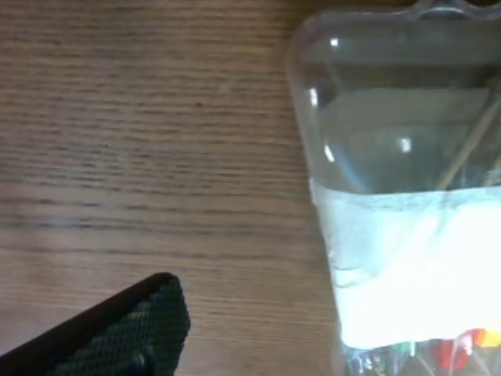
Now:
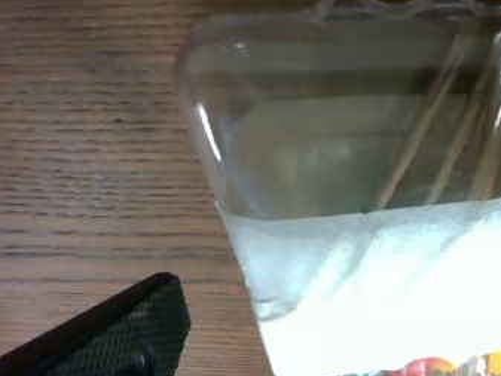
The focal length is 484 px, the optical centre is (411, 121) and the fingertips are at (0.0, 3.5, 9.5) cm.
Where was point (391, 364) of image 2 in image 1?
[447, 334]
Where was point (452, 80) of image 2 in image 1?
out of view
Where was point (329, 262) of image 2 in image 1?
[412, 234]
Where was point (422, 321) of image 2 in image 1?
[482, 293]
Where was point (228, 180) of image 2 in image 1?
[325, 158]
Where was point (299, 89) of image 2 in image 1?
[375, 80]
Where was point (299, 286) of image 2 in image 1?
[383, 255]
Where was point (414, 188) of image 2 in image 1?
[474, 172]
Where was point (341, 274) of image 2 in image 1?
[420, 245]
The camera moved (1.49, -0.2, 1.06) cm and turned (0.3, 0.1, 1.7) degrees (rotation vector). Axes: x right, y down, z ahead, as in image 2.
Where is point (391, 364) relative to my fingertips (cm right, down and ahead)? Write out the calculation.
Same point in image 1: (447, 334)
Lens distortion: small
Corrected for the turn = (447, 334) rotated by (-0.3, -0.1, -1.7) degrees = (453, 336)
Parallax in x = 453 - 391 = 62 px
Pixels from centre = 453 - 411 = 42 px
Depth = (focal length * move right - pixels from centre * move ahead) / parallax = (484 * 1.49 - 42 * 1.06) / 62 = (721.16 - 44.52) / 62 = 676.64 / 62 = 10.9 cm
Right of the camera = (x - centre x) * depth / focal length = (391 - 411) * 10.9 / 484 = -0.5 cm
Down from the camera = (y - centre y) * depth / focal length = (364 - 121) * 10.9 / 484 = 5.5 cm
From the fingertips = (right, down, depth) - fingertips = (-0.5, 5.5, 10.9) - (0.0, 3.5, 9.5) = (-0.5, 2.0, 1.4) cm
Between the fingers? no
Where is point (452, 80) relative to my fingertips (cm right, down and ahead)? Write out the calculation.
Same point in image 1: out of view, so can't triangulate
Estimated depth ~ 7.8 cm
Right of the camera = (x - centre x) * depth / focal length = (452 - 411) * 7.8 / 484 = 0.7 cm
Down from the camera = (y - centre y) * depth / focal length = (80 - 121) * 7.8 / 484 = -0.7 cm
From the fingertips = (right, down, depth) - fingertips = (0.7, -0.7, 7.8) - (0.0, 3.5, 9.5) = (0.7, -4.2, -1.7) cm
Between the fingers? no
